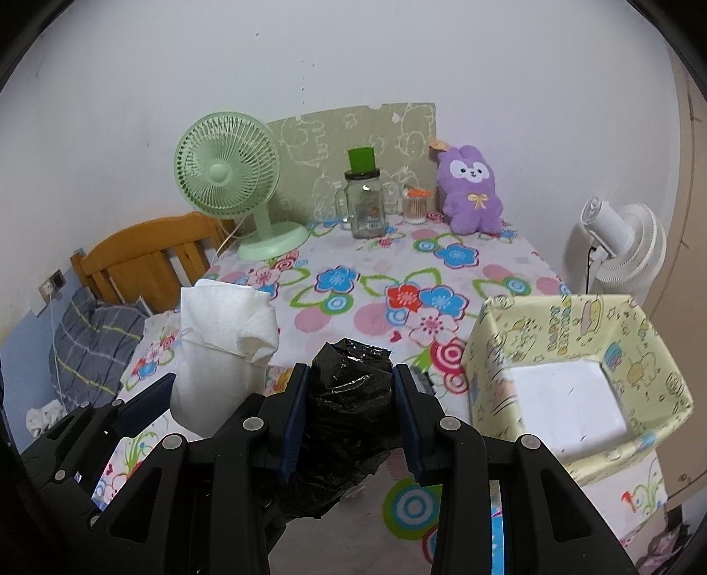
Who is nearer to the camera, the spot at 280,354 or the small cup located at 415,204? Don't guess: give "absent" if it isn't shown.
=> The spot at 280,354.
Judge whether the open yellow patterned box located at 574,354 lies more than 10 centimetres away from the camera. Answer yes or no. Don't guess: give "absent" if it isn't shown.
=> Yes.
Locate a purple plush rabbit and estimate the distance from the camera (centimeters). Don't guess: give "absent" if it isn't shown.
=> 470,194, 51 centimetres
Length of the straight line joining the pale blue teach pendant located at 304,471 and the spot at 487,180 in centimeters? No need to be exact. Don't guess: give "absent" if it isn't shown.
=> absent
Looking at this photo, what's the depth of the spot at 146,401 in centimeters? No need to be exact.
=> About 11 centimetres.
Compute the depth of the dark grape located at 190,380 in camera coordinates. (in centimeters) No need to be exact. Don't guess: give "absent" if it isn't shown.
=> absent
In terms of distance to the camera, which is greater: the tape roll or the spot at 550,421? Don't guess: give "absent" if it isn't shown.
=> absent
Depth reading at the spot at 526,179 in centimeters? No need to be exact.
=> About 59 centimetres.
